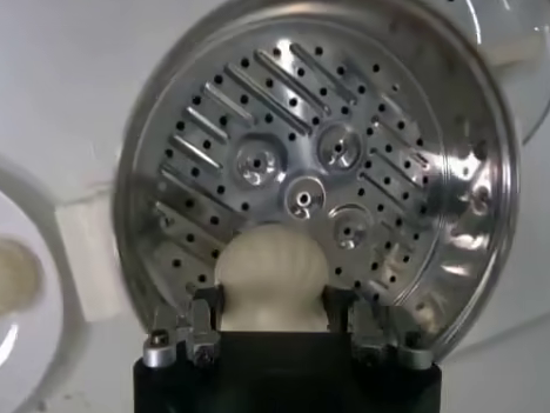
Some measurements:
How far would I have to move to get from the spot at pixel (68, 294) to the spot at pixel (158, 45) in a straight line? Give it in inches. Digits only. 11.1
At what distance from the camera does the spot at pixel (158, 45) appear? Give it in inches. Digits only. 15.4
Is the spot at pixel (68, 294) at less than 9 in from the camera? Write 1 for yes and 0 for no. 0
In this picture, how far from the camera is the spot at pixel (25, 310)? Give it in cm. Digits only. 38.5
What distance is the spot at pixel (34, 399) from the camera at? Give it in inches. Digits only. 16.2
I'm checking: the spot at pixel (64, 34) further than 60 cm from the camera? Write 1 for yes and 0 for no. 0
